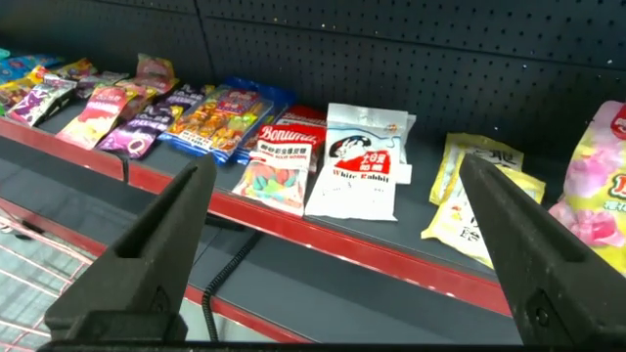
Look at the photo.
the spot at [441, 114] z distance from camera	61.5 cm
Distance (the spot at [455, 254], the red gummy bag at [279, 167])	29.8 cm
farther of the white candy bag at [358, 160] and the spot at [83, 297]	The white candy bag at [358, 160]
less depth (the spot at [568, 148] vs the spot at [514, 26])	The spot at [514, 26]
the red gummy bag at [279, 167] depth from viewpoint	54.2 cm
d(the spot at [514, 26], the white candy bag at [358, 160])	30.6 cm
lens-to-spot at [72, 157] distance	66.8 cm
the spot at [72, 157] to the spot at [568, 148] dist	95.6 cm
